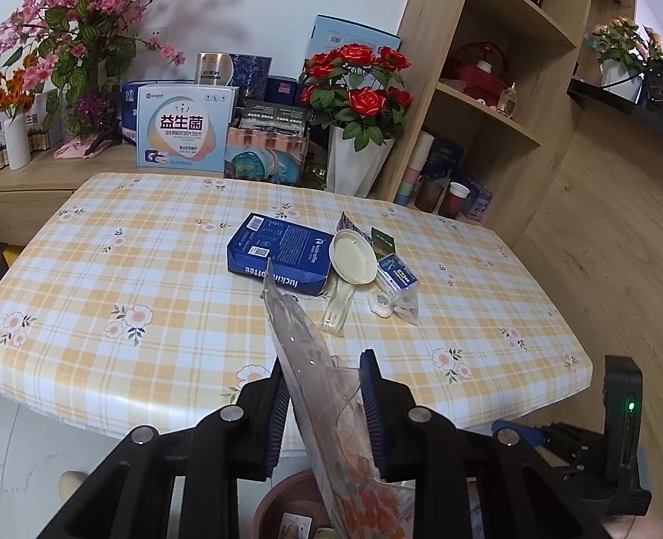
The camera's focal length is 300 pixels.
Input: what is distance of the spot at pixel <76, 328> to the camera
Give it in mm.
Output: 276mm from the camera.
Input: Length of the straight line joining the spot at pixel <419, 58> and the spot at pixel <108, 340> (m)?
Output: Roughly 0.895m in a straight line.
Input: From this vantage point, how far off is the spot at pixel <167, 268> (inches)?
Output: It's about 15.9in away.
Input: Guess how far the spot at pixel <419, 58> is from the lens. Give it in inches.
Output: Depth: 25.0in.
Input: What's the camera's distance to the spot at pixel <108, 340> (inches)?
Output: About 11.2in from the camera.
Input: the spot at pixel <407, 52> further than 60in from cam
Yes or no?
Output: No.
